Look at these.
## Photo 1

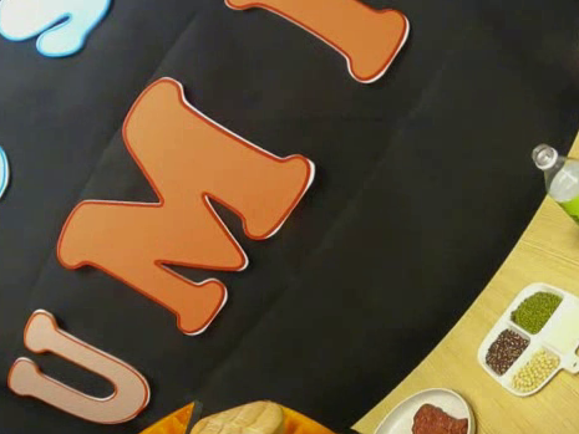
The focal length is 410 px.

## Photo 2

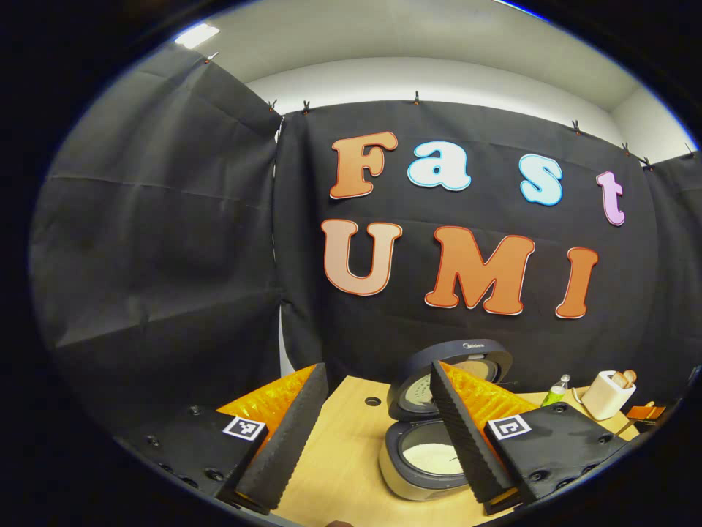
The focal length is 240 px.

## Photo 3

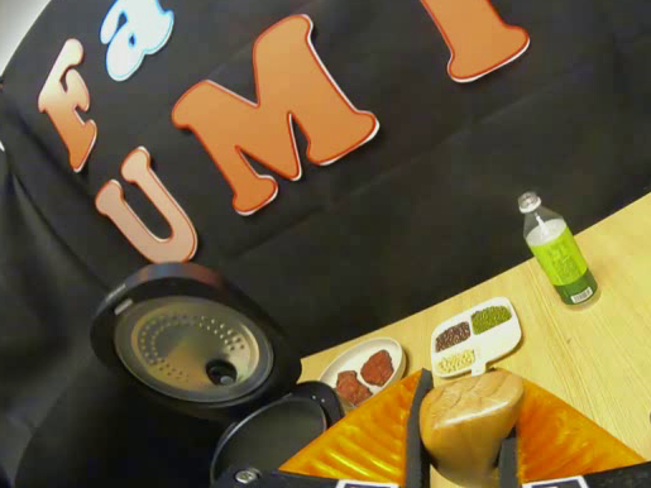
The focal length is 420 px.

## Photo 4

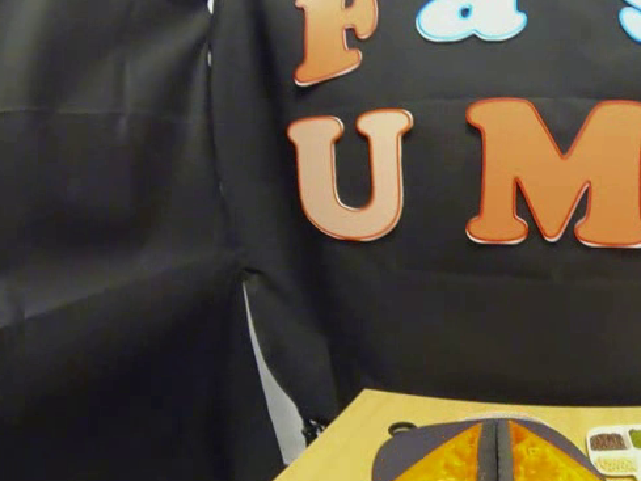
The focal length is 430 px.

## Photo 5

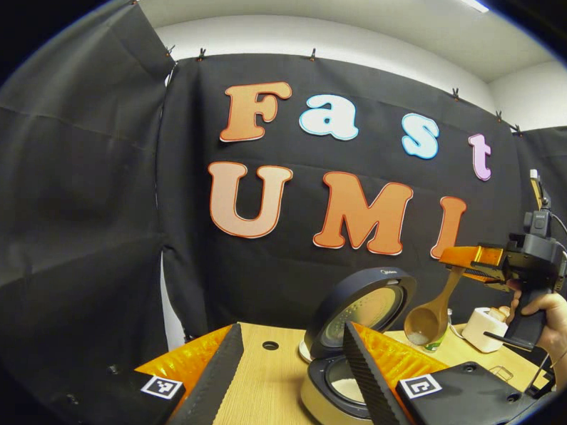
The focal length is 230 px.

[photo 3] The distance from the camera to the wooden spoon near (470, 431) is 8.8 cm.
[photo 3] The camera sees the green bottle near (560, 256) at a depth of 47.0 cm.
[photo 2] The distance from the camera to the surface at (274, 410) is 8.8 cm.
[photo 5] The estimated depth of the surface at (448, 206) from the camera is 79.8 cm.
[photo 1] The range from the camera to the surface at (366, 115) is 60.5 cm.
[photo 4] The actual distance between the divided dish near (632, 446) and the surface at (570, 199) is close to 53.2 cm.
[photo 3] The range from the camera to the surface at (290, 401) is 50.2 cm.
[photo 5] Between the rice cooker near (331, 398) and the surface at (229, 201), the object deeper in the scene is the surface at (229, 201).
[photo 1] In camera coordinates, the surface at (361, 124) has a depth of 60.7 cm.
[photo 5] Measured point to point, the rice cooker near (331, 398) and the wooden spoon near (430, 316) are 24.3 cm apart.
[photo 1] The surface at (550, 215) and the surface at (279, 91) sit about 52.3 cm from each other.
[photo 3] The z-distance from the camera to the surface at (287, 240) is 88.0 cm.
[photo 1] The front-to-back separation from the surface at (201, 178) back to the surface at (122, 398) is 9.7 cm.
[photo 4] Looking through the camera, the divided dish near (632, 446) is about 47.7 cm away.
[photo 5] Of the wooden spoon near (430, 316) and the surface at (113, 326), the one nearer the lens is the wooden spoon near (430, 316).
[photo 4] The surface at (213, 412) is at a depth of 102.6 cm.
